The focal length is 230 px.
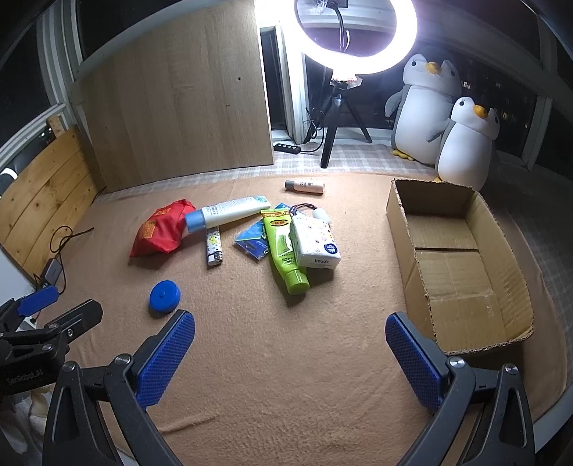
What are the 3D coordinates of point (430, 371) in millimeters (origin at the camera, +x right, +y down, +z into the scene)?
(51, 48, 57)

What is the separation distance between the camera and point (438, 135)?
358mm

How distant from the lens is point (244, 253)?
33.1 centimetres

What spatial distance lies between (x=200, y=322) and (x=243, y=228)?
0.167 m

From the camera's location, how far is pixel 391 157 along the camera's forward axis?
489 mm

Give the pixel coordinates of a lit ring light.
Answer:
[356, 31]

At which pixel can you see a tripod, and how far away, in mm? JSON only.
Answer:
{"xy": [335, 116], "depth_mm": 432}

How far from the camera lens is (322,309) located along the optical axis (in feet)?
0.846

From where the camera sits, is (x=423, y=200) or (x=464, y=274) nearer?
(x=464, y=274)

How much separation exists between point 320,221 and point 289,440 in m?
0.282

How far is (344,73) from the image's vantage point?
364 millimetres

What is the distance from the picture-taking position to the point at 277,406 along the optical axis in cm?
18.5

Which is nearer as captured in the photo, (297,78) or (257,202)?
(257,202)

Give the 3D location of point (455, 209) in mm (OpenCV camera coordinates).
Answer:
(301, -48, 321)

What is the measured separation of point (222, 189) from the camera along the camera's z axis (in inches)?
18.01

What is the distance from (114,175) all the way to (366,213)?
2.299 ft

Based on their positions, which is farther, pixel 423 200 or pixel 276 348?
pixel 423 200

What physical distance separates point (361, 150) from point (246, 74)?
1.068 feet

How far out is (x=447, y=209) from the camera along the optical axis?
32.5 cm
